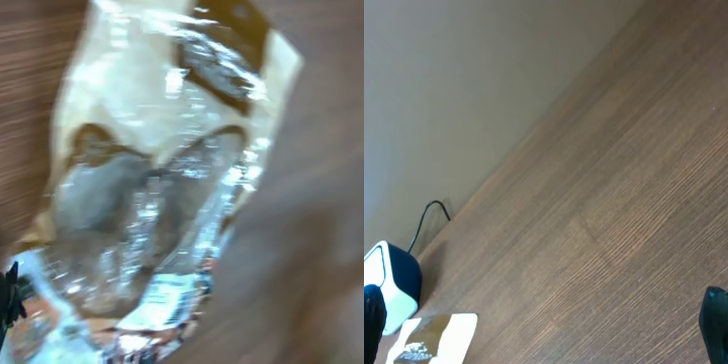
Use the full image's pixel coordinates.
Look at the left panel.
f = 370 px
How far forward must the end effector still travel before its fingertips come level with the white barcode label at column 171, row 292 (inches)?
Approx. 4.2 in

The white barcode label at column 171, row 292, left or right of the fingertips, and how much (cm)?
Left by 1.5 cm

